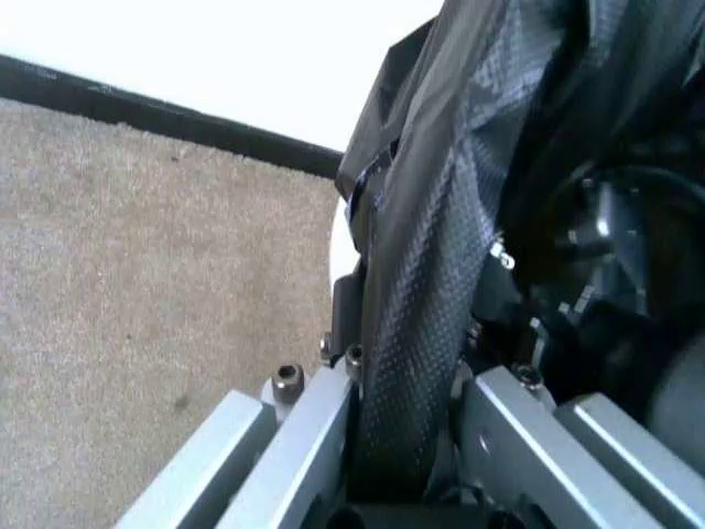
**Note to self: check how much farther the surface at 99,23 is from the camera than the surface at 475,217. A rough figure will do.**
Around 357mm.

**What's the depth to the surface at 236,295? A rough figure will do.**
Around 520mm.

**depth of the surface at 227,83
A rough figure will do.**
Around 509mm.

